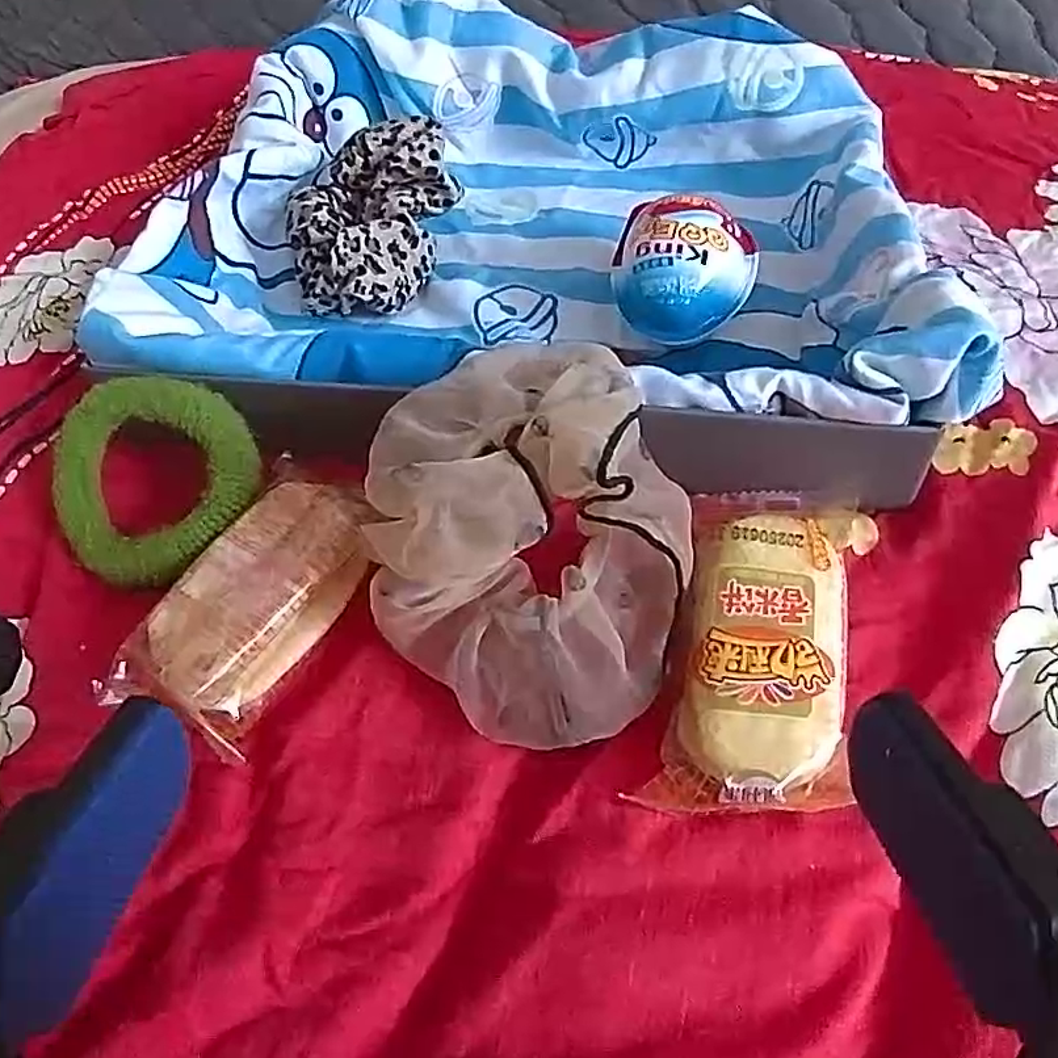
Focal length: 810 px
Putting the yellow cake packet seen at (761, 654) into the spot the sheer beige scrunchie seen at (453, 470) currently occupies means moving it which way in the image, right or left?
left
To grab the yellow cake packet seen at (761, 654) from the side while staying clear of the leopard scrunchie seen at (368, 227), approach from its right or left side, camera's view?
right
If the picture were gradually cropped from its right side, which of the green scrunchie seen at (112, 548) or the leopard scrunchie seen at (368, 227) would survive longer?
the green scrunchie
In standard image coordinates, where y grows downward, which of the leopard scrunchie seen at (368, 227) or the green scrunchie seen at (112, 548) has the larger y value?
the green scrunchie
Which way should the pale snack packet seen at (257, 601) be pushed to move it toward the middle of the photo, left or right?
right
